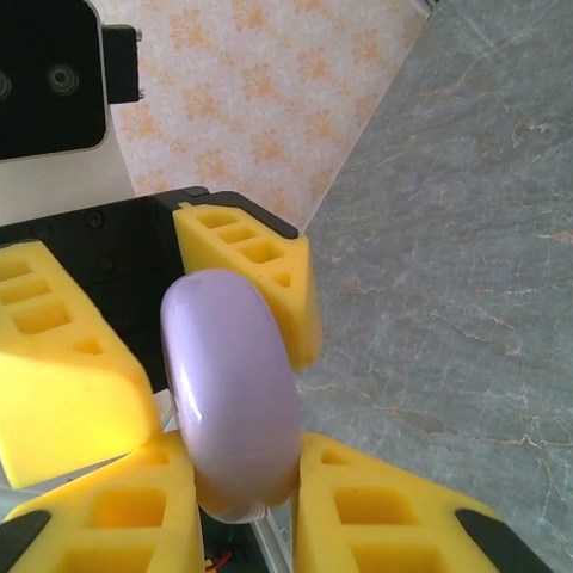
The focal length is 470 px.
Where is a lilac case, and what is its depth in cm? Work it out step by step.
Position in the image: (228, 367)
Opposite edges: (204, 271), (264, 514)
Size in the image = sqrt((264 - 204)**2 + (514 - 271)**2) = 250 px
Actual size ~ 4.3 cm
Distance from the camera = focal length * actual size / size in the image = 470 * 4.3 / 250 = 8.1 cm
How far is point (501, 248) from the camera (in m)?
0.416
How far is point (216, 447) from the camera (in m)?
0.073
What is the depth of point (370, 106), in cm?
77.2
